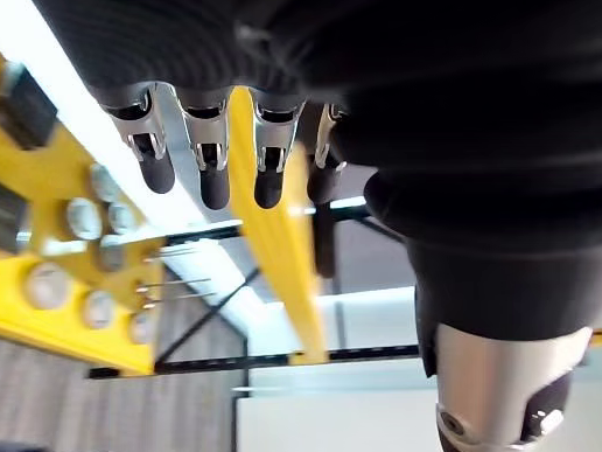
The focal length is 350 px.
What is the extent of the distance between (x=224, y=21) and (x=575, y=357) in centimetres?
13.2

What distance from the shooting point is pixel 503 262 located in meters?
0.07

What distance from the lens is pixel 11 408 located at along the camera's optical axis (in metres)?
0.86

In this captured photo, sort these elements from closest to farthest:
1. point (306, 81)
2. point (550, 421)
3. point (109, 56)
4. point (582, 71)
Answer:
point (582, 71) → point (306, 81) → point (109, 56) → point (550, 421)

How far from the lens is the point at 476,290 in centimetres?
8.4

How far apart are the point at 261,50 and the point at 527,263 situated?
0.07m

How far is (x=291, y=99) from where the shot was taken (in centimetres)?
10.5

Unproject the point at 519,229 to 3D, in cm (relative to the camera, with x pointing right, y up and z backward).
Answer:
(3.6, -0.1, -6.0)

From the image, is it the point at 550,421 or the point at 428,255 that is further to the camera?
the point at 550,421

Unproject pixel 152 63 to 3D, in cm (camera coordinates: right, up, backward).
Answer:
(-3.8, 4.1, -9.3)

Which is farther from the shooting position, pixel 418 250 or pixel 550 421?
pixel 550 421

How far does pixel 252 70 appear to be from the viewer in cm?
8.6

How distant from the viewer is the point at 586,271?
70 mm

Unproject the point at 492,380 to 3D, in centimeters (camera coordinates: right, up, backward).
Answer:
(6.0, -4.9, -11.0)

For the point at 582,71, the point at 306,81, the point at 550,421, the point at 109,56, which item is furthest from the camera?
the point at 550,421

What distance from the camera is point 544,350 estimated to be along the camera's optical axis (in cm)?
9.7

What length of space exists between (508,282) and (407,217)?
26 millimetres

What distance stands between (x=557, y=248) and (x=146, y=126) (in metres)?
0.14

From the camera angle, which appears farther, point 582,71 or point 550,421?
point 550,421

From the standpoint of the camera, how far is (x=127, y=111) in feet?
0.42

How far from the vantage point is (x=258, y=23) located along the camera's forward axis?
6.8 centimetres

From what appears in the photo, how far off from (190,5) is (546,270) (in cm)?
8.6

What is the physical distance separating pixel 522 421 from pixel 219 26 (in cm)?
14.8
